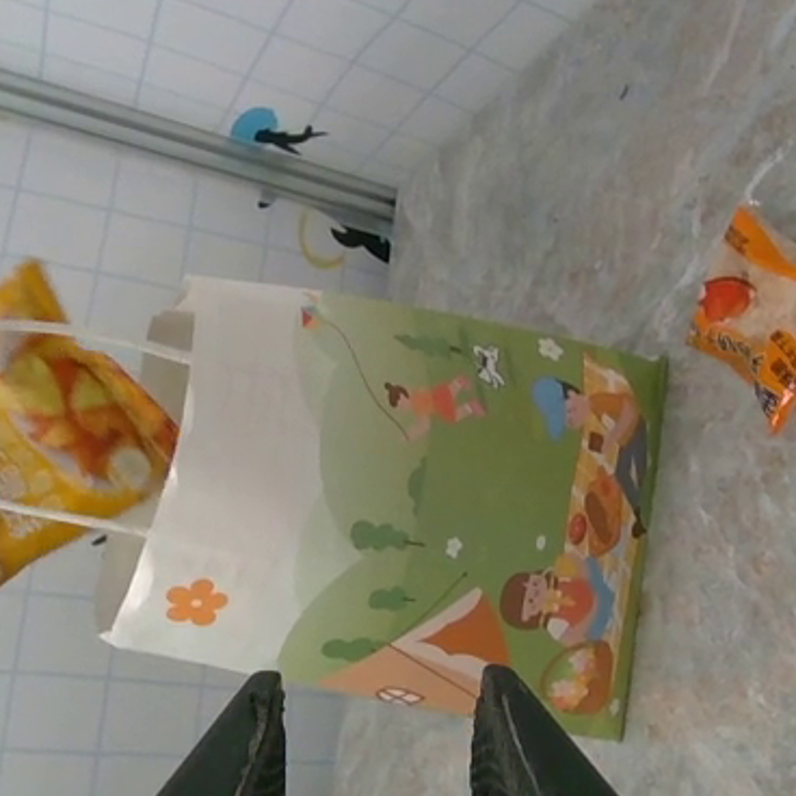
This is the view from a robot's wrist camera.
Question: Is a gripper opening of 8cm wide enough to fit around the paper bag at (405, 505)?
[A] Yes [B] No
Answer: B

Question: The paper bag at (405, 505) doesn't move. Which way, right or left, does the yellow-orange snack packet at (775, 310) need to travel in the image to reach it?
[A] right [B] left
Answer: B

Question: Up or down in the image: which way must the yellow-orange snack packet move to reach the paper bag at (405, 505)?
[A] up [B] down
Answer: B

